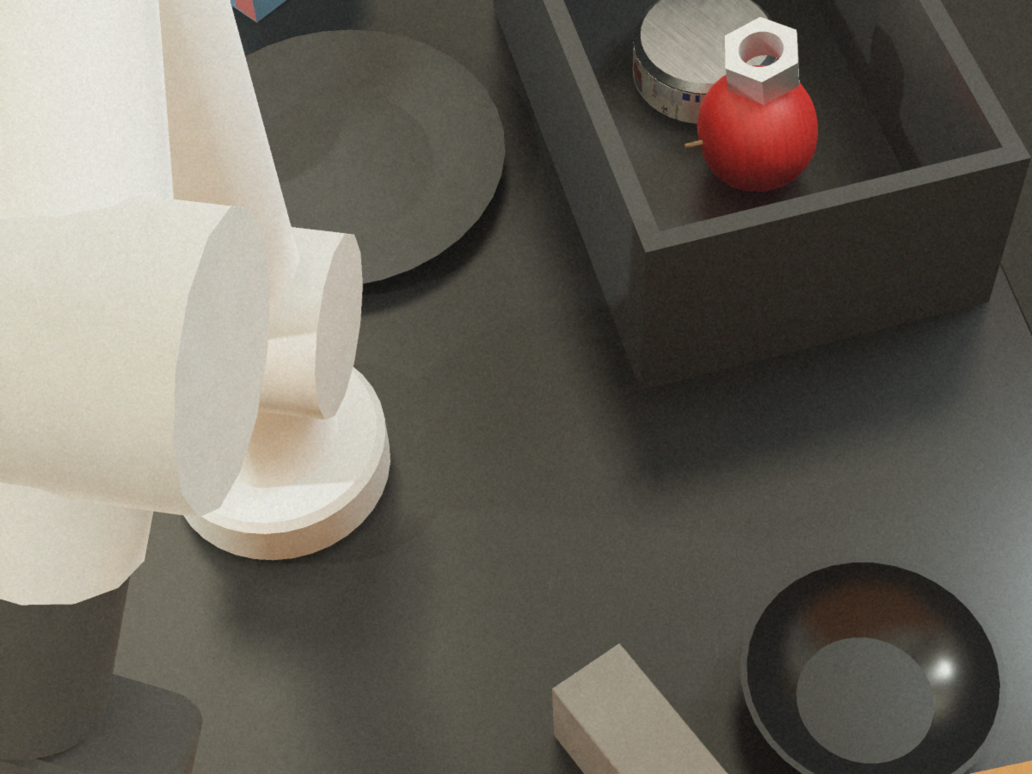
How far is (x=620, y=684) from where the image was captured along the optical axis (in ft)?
2.781

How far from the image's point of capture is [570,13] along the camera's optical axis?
3.787ft

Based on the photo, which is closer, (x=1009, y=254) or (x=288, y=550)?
(x=288, y=550)

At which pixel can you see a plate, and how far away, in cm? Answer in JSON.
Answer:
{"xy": [378, 142], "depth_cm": 110.0}

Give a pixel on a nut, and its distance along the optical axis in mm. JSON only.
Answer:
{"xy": [764, 77], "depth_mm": 997}

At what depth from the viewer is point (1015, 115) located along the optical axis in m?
1.974

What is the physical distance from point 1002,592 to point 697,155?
31.7 cm

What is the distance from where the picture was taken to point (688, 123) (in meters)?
1.095

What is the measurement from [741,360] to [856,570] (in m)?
0.150

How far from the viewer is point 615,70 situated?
112.6 cm

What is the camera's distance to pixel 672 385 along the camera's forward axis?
3.286 ft

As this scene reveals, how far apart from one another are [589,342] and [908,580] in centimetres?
22.4

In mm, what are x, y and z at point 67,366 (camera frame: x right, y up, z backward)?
(-115, 5, -479)

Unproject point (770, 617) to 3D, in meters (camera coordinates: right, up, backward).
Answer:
(0.121, -0.110, -0.893)

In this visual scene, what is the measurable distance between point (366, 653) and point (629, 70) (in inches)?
16.03

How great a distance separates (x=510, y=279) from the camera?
104.5 cm

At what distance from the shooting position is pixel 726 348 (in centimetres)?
99.0

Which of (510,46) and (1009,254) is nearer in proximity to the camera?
(510,46)

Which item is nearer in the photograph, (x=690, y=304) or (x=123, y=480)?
(x=123, y=480)
